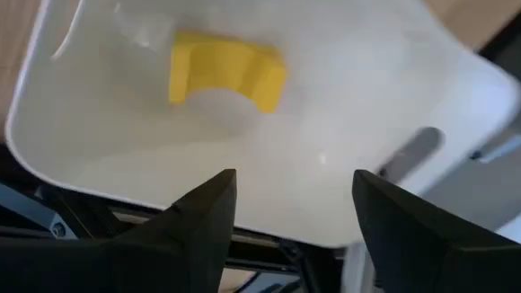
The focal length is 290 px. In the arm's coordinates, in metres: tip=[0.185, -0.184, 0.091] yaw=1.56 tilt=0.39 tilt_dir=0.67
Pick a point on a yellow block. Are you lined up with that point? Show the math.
Yellow block: at (216, 62)
Where the gripper would land: (251, 75)
Error right in the image ~ -0.021 m
Error up in the image ~ 0.009 m
Image right, in the arm's axes = (cos(yaw), sin(yaw)) = (cos(1.56), sin(1.56)) = (0.011, 1.000)
Image up, in the arm's axes = (-sin(yaw), cos(yaw)) = (-1.000, 0.011)
Move = error right * image right + error up * image up = -0.021 * (0.011, 1.000) + 0.009 * (-1.000, 0.011) = (-0.009, -0.021) m
Target = tip + move = (0.185, -0.184) + (-0.009, -0.021) = (0.176, -0.205) m
Distance to move = sqrt((-0.009)**2 + (-0.021)**2) = 0.023 m
Lined up (within 0.02 m)? 0.023 >= 0.02, so no
